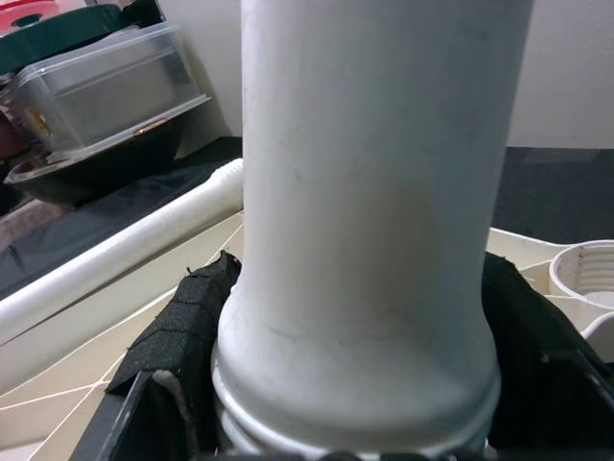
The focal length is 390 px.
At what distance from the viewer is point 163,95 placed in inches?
28.12

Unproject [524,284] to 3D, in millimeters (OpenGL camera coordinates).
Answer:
(41, -10, -74)

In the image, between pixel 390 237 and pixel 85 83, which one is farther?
pixel 85 83

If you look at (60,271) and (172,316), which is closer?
(172,316)

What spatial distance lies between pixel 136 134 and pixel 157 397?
27.49 inches

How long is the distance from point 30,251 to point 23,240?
0.245ft

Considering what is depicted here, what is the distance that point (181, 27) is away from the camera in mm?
710

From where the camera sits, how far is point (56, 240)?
61.5 cm

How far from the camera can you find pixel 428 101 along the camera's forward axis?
55mm

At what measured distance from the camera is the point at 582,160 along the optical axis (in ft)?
1.262

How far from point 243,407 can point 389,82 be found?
0.053 m

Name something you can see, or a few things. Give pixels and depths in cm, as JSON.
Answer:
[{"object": "leg", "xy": [366, 193], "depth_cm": 5.9}]

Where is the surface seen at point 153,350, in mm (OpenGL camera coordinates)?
(-26, -20, -64)

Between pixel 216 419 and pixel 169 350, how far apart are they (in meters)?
0.015

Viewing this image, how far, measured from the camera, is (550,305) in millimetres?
70

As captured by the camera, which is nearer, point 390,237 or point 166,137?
point 390,237

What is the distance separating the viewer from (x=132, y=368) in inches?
2.41

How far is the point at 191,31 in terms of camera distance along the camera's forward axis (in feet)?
2.343
